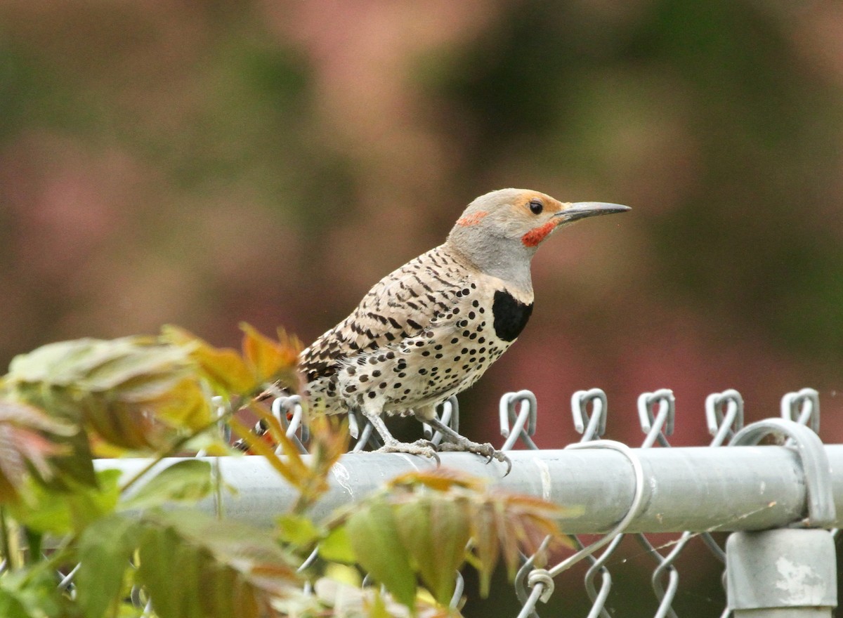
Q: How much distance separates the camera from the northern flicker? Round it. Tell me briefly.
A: Depth: 99 cm.
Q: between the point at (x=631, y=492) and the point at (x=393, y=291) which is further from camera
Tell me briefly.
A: The point at (x=393, y=291), it's more distant.
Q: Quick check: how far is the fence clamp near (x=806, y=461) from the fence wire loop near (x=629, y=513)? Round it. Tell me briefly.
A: They're about 10 cm apart.
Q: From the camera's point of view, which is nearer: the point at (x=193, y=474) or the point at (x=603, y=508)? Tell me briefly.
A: The point at (x=193, y=474) is the nearer one.
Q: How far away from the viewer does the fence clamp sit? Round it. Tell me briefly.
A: Somewhere near 78 cm.
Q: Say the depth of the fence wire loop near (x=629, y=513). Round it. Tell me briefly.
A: Approximately 73 cm.
